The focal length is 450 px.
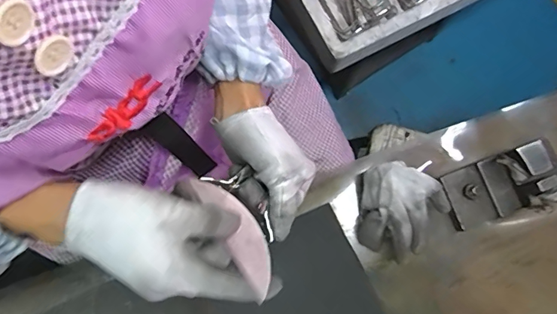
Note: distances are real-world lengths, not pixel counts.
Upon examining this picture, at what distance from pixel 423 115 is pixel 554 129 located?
0.821m

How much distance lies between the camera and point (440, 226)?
496 mm

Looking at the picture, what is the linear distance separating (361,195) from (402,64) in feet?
3.293

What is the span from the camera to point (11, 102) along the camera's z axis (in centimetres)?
21.2

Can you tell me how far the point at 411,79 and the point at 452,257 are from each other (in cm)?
96.4

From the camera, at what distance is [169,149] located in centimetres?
42.9

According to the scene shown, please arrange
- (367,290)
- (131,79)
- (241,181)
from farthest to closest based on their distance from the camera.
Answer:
(367,290) > (241,181) > (131,79)

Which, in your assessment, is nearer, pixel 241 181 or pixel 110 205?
pixel 110 205

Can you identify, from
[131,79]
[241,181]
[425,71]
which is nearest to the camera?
[131,79]

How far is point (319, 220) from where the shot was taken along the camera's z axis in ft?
1.609

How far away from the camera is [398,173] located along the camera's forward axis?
0.444 metres

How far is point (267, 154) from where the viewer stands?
0.355m

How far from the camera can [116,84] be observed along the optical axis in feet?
0.860

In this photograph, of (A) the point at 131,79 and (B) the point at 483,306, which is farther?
(B) the point at 483,306

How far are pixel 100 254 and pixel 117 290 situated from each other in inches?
8.80

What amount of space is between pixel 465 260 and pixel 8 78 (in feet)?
1.514

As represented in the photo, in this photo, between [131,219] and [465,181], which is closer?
[131,219]

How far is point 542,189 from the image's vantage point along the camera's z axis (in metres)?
0.436

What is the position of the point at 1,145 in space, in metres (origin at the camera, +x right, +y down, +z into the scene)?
(-0.140, -0.006, 0.232)

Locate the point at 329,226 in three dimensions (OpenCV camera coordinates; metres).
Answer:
(0.056, 0.075, 0.490)

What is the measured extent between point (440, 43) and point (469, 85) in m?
0.167

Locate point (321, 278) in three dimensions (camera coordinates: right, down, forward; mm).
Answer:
(46, 130, 486)

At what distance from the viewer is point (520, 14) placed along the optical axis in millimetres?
1341
